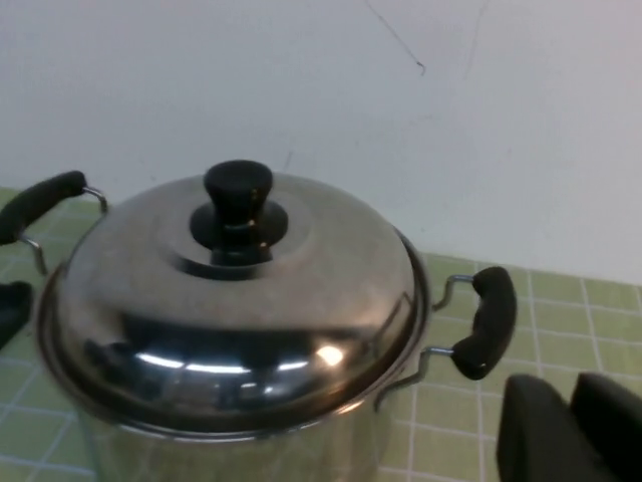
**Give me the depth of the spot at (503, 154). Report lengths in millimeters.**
545 millimeters

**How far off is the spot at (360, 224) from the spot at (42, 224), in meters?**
0.380 meters

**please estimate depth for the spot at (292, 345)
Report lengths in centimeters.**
28.9 centimeters

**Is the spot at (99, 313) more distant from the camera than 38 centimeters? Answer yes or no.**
no

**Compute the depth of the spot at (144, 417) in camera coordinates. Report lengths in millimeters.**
288 millimeters

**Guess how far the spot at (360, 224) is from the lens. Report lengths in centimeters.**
37.0 centimeters

